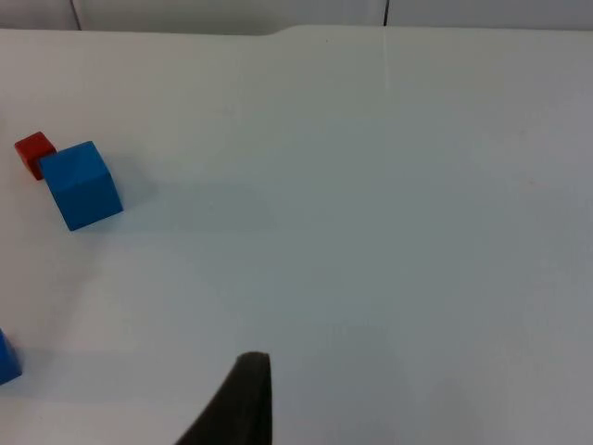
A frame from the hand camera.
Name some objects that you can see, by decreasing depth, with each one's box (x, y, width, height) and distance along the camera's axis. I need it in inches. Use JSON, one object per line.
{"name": "small red cube", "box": [15, 132, 42, 48], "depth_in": 21.0}
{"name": "blue cube", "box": [39, 142, 83, 89], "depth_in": 18.8}

